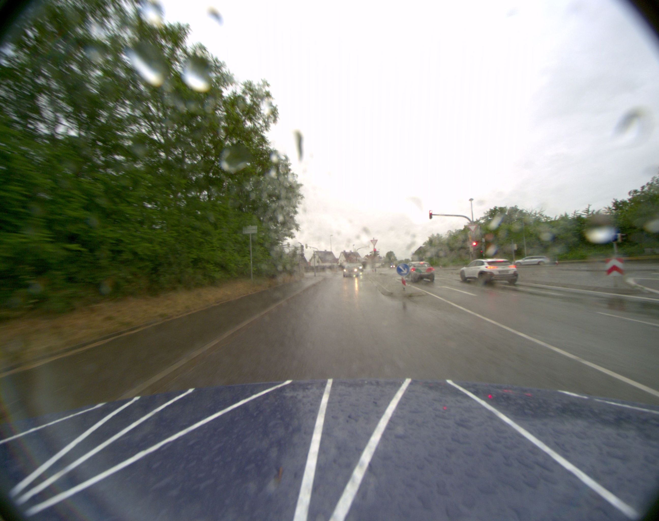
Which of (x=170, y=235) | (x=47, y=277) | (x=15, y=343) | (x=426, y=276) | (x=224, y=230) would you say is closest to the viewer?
(x=15, y=343)

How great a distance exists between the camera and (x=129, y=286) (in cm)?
603

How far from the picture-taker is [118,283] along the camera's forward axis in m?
5.90

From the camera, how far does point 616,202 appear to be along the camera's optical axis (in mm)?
39717

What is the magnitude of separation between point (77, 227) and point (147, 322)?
2823 millimetres

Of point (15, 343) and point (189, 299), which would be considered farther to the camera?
point (189, 299)

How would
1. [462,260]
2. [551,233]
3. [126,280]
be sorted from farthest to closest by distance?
[462,260]
[551,233]
[126,280]

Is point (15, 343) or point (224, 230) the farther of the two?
point (224, 230)

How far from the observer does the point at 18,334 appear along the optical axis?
13.1 feet

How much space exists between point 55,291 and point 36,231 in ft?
3.72

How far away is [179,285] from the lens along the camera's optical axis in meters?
7.70

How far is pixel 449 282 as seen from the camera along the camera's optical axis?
1717 centimetres

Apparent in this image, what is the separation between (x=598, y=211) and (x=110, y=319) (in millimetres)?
62541

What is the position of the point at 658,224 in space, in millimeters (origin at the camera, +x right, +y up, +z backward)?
(42905, 5076, -30275)

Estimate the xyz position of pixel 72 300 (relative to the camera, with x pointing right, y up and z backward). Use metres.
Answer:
(-5.38, -0.79, -4.82)

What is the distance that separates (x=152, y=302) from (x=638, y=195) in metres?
50.5

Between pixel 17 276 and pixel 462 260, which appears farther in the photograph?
pixel 462 260

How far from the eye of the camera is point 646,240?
3425 cm

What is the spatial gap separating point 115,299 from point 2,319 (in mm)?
1756

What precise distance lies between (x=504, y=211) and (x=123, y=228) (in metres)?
70.5

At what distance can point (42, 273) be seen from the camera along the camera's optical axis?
4.40 metres

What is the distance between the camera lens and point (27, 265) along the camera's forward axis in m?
4.10

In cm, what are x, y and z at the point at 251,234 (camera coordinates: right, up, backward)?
(-445, 160, -1292)
